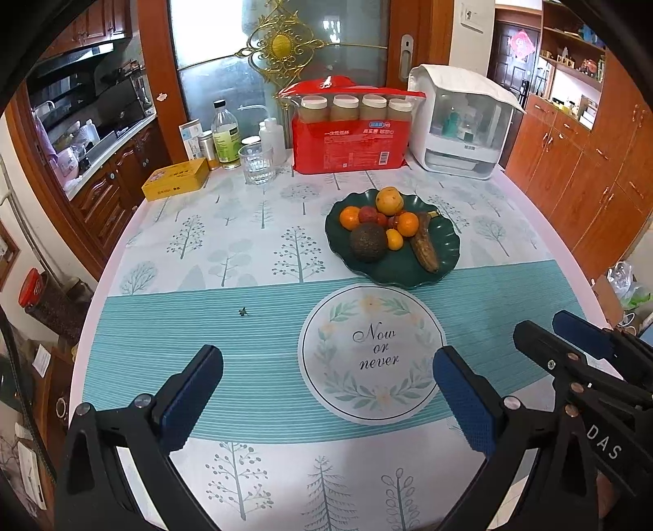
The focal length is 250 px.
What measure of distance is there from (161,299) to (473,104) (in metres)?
0.81

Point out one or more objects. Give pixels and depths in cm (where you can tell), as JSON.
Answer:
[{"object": "browned banana", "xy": [425, 248], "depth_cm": 37.9}, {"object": "yellow box", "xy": [176, 179], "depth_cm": 53.2}, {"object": "white appliance", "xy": [461, 127], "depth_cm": 49.0}, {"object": "dark green scalloped plate", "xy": [447, 241], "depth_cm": 41.3}, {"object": "glass", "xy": [256, 163]}, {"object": "avocado", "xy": [368, 242], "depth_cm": 36.7}]

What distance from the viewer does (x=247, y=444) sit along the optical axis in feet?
0.79

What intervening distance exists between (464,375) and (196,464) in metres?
0.32

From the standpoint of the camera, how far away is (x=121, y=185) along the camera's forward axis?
3.832 ft

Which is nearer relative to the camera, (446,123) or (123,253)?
(123,253)

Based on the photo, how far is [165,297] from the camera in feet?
1.21

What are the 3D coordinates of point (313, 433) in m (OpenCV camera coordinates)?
(-0.013, 0.184, 0.254)

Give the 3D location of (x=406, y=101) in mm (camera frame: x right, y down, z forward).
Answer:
(190, -407, 459)

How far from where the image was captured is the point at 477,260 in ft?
1.35

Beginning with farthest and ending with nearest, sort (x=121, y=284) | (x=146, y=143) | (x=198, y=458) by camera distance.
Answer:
(x=146, y=143) > (x=121, y=284) > (x=198, y=458)

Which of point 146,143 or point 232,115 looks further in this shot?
point 146,143

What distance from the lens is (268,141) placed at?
1.841 ft

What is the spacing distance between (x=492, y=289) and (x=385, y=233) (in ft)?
0.72

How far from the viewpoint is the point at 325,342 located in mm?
327

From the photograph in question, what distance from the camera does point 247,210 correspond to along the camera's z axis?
1.637 feet

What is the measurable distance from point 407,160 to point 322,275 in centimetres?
47.7

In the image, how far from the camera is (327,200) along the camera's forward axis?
1.685 ft
